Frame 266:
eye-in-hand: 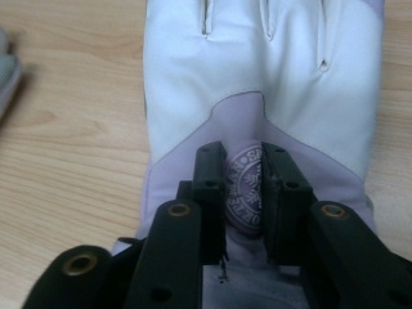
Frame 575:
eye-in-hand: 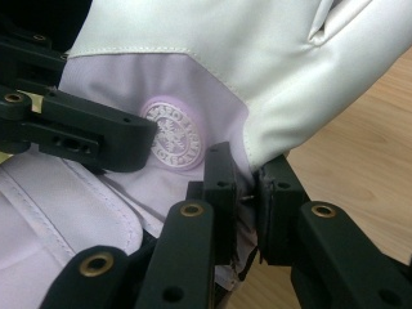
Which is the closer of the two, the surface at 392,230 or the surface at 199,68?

surface at 199,68

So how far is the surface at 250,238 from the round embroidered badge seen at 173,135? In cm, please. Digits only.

4.4

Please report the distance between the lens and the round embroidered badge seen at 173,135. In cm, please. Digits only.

9.9

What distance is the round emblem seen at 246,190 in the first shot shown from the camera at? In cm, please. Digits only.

9.4

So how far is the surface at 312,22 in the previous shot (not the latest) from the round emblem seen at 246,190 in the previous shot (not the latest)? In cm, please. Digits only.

9.7

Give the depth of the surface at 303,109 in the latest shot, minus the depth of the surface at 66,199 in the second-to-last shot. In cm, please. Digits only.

-6.5

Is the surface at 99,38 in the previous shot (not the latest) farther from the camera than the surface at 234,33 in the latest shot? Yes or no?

Yes.

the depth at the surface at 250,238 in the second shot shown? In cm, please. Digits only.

9.4

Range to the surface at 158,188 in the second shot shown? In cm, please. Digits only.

10.1

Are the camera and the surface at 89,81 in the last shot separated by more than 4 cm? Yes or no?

Yes.

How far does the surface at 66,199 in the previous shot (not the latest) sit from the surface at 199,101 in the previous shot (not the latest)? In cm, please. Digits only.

8.9

